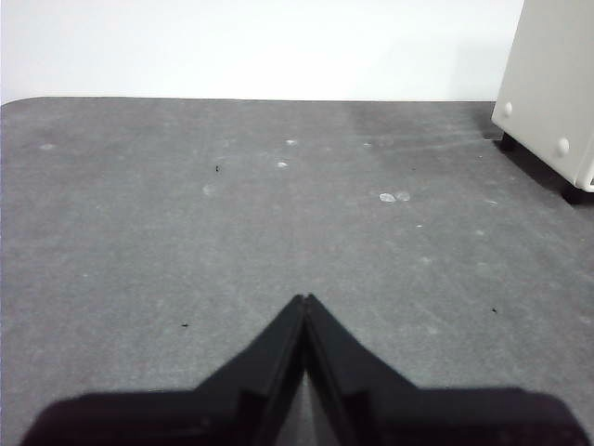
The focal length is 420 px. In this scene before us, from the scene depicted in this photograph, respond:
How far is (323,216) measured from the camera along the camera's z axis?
1.325 feet

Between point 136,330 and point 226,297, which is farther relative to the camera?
point 226,297

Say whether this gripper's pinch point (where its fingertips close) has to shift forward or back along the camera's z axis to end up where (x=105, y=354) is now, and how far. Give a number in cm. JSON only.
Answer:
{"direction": "forward", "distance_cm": 13.4}

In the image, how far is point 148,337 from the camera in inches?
10.59

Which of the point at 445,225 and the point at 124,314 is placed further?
the point at 445,225

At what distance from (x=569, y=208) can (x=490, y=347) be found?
23.9 centimetres

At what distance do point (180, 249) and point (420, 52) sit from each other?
1.795ft

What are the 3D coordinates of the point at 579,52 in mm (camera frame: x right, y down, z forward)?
(266, -166, 407)

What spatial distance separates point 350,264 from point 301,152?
22.6cm

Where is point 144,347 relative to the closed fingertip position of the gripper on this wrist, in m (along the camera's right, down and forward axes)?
(-0.100, 0.047, 0.139)

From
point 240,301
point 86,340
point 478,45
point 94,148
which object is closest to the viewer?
point 86,340

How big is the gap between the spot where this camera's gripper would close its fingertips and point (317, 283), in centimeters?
19.8

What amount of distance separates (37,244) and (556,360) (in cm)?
39.1

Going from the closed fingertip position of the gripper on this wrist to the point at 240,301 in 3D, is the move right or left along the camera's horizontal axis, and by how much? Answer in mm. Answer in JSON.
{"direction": "left", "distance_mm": 46}

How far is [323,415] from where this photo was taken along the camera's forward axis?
0.095 metres

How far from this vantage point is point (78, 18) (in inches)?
24.36

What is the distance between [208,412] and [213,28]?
0.684 metres

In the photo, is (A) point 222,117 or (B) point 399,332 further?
(A) point 222,117

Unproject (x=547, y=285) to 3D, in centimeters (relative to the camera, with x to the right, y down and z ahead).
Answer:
(19.0, 4.8, 33.1)

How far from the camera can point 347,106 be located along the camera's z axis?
69.2 centimetres

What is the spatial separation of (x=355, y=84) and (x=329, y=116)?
0.353 feet

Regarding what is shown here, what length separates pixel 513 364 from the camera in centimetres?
26.5

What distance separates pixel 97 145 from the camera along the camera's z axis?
51.9cm

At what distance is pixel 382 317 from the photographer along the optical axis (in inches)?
11.56

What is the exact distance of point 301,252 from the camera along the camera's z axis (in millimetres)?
353

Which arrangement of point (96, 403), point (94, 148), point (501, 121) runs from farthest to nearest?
point (501, 121) → point (94, 148) → point (96, 403)

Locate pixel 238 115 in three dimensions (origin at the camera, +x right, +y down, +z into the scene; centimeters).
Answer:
(-9.9, -16.3, 63.5)
